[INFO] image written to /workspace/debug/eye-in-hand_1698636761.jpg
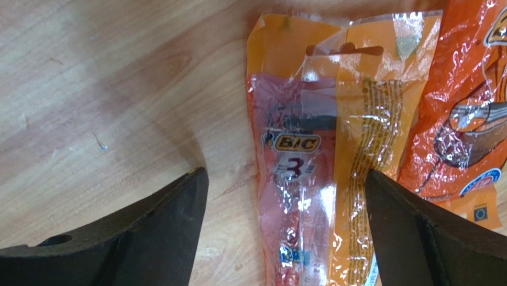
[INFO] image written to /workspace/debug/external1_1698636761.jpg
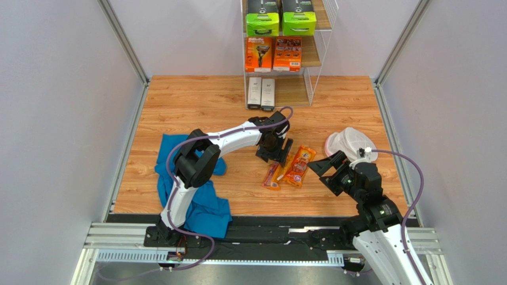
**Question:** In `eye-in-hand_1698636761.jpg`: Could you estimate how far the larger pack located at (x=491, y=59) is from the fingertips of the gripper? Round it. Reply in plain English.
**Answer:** 9 centimetres.

